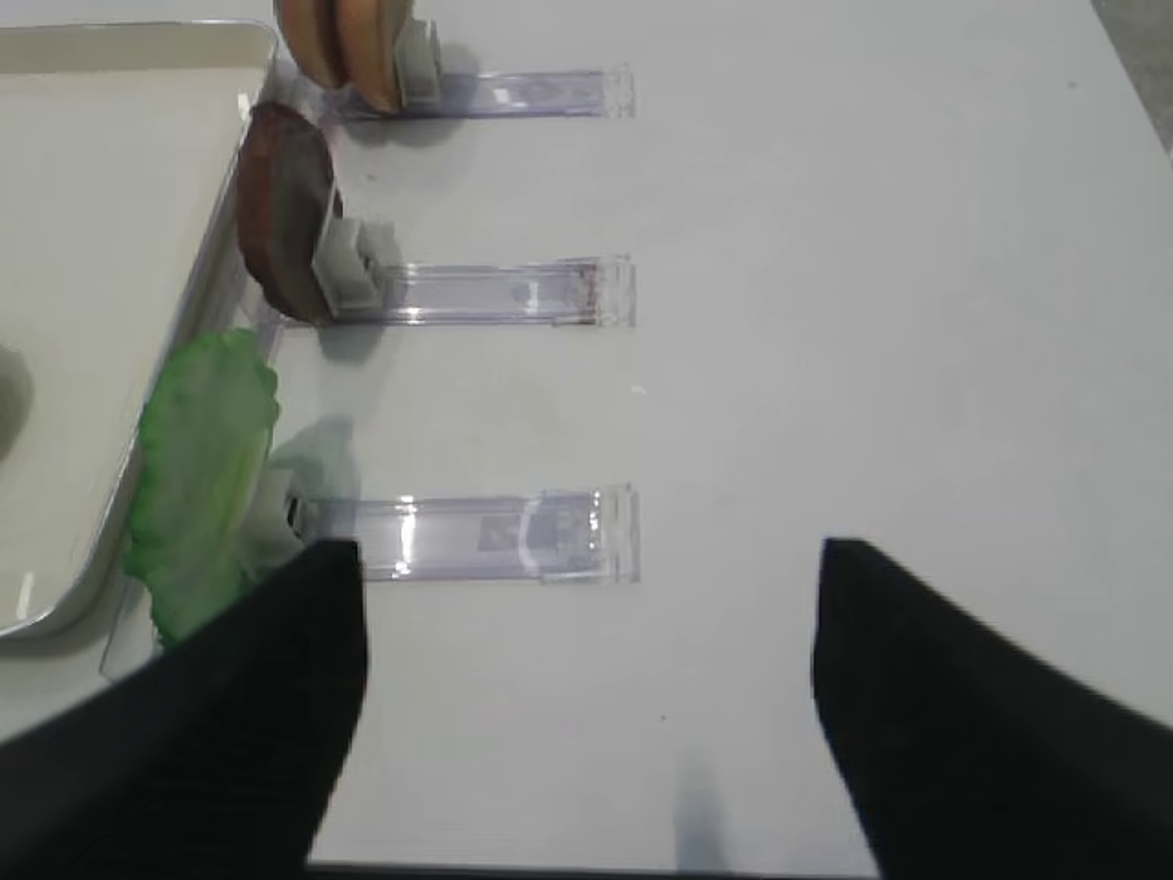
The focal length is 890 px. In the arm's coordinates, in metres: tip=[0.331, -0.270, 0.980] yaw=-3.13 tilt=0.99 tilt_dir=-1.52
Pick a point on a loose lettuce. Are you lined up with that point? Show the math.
Loose lettuce: pixel (198, 481)
Going straight down, the gripper lands at: (621, 850)
Error right in the image ~ -0.132 m
Error up in the image ~ 0.097 m
Image right, in the arm's axes = (cos(yaw), sin(yaw)) = (cos(-3.13), sin(-3.13)) = (-1.000, -0.012)
Image up, in the arm's axes = (-sin(yaw), cos(yaw)) = (0.012, -1.000)
Move = error right * image right + error up * image up = -0.132 * (-1.000, -0.012) + 0.097 * (0.012, -1.000) = (0.133, -0.095) m
New position = tip + move = (0.331, -0.270) + (0.133, -0.095) = (0.464, -0.365) m
Length of the move = sqrt(0.133**2 + (-0.095)**2) = 0.163 m
Lined up (within 0.02 m)? 0.163 >= 0.02, so no
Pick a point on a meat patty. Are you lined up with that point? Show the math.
Meat patty: pixel (281, 209)
Going straight down, the gripper lands at: (621, 850)
Error right in the image ~ -0.128 m
Error up in the image ~ 0.219 m
Image right, in the arm's axes = (cos(yaw), sin(yaw)) = (cos(-3.13), sin(-3.13)) = (-1.000, -0.012)
Image up, in the arm's axes = (-sin(yaw), cos(yaw)) = (0.012, -1.000)
Move = error right * image right + error up * image up = -0.128 * (-1.000, -0.012) + 0.219 * (0.012, -1.000) = (0.131, -0.217) m
New position = tip + move = (0.331, -0.270) + (0.131, -0.217) = (0.462, -0.487) m
Length of the move = sqrt(0.131**2 + (-0.217)**2) = 0.253 m
Lined up (within 0.02 m)? 0.253 >= 0.02, so no
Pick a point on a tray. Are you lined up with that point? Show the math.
Tray: pixel (110, 275)
Going straight down, the gripper lands at: (621, 850)
Error right in the image ~ -0.243 m
Error up in the image ~ 0.255 m
Image right, in the arm's axes = (cos(yaw), sin(yaw)) = (cos(-3.13), sin(-3.13)) = (-1.000, -0.012)
Image up, in the arm's axes = (-sin(yaw), cos(yaw)) = (0.012, -1.000)
Move = error right * image right + error up * image up = -0.243 * (-1.000, -0.012) + 0.255 * (0.012, -1.000) = (0.246, -0.252) m
New position = tip + move = (0.331, -0.270) + (0.246, -0.252) = (0.577, -0.522) m
Length of the move = sqrt(0.246**2 + (-0.252)**2) = 0.352 m
Lined up (within 0.02 m)? 0.352 >= 0.02, so no
